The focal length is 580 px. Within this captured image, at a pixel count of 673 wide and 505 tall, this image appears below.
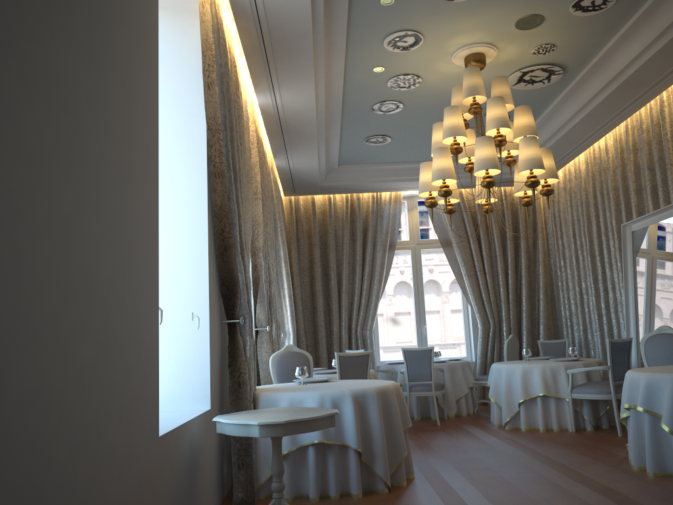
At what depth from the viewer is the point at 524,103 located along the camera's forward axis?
7956 millimetres

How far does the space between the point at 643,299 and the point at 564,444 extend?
2343mm

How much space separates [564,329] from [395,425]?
675 cm

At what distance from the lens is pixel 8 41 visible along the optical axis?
1.72 meters

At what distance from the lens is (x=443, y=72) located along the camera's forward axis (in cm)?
690

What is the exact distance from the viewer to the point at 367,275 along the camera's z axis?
35.8ft

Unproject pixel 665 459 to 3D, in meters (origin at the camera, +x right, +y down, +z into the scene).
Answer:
(2.72, 1.71, 4.82)

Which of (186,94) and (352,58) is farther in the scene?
(352,58)

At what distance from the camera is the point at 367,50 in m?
6.30

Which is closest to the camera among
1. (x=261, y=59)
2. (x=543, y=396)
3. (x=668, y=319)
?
(x=261, y=59)

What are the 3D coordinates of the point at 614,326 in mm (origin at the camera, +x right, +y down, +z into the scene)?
(4196, 1117, 8808)

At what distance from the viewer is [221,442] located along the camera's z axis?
4.74m

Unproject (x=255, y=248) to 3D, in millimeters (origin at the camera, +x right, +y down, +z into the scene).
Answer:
(-990, -52, 7107)

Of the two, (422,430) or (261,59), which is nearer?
(261,59)

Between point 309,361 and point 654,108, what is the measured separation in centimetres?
549

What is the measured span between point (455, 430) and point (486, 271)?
402 centimetres

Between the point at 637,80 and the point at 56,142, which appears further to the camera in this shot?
the point at 637,80

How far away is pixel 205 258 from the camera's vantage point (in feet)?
15.0

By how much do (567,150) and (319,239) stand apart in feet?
15.4

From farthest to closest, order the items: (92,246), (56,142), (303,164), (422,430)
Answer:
(303,164)
(422,430)
(92,246)
(56,142)

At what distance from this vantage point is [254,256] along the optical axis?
23.4 ft

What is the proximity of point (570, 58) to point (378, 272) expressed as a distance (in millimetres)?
5278

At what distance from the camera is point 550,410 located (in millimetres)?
7377
